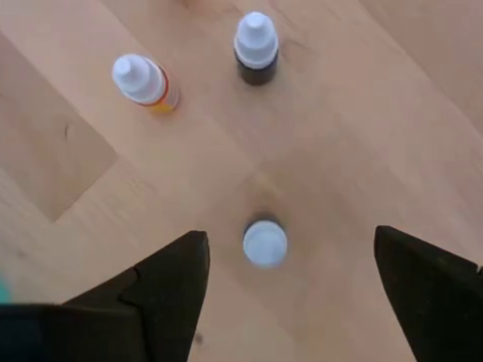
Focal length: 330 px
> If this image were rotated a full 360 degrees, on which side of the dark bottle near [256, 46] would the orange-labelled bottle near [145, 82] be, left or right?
left
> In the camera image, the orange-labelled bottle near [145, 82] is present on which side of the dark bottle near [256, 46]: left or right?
left
